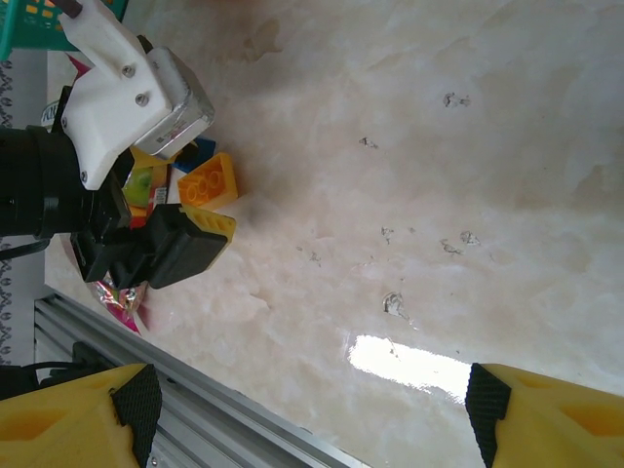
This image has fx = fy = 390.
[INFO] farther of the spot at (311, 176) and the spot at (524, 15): spot at (311, 176)
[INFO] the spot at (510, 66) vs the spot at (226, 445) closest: spot at (510, 66)
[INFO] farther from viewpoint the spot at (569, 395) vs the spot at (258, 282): spot at (258, 282)
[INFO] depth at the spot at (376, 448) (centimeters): 23
